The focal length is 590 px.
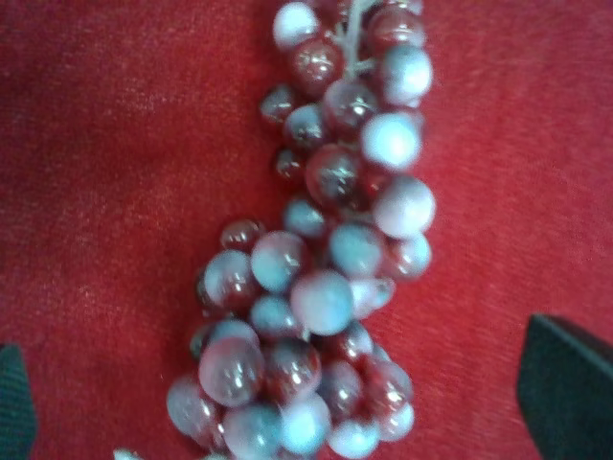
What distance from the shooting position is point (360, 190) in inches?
6.94

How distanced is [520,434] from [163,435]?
14.3 cm

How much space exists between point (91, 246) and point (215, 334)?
0.237 feet

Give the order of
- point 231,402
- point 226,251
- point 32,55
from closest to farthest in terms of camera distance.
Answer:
1. point 231,402
2. point 226,251
3. point 32,55

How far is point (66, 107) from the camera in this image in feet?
0.712

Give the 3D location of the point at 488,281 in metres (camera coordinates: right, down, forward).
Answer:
(0.070, 0.015, 0.233)

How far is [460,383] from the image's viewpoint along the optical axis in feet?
0.775

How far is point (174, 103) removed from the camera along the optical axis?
219 mm

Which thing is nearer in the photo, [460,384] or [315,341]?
[315,341]

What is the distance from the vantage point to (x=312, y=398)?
0.587 feet

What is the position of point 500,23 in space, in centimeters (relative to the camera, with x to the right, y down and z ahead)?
(7.1, -8.3, 22.4)

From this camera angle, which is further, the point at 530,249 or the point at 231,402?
the point at 530,249

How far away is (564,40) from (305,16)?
104 mm

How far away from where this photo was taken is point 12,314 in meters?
0.223

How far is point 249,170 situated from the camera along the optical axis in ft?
0.731

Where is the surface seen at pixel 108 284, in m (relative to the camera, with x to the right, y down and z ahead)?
(-0.077, 0.016, 0.224)

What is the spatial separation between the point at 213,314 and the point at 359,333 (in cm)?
5.1

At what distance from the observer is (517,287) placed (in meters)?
0.234

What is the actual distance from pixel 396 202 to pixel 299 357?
0.176 feet

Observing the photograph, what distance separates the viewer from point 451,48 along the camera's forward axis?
0.224 meters

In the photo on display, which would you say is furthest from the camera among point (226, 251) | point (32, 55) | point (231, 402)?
point (32, 55)

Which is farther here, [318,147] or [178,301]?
[178,301]

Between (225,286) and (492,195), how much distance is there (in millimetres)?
113
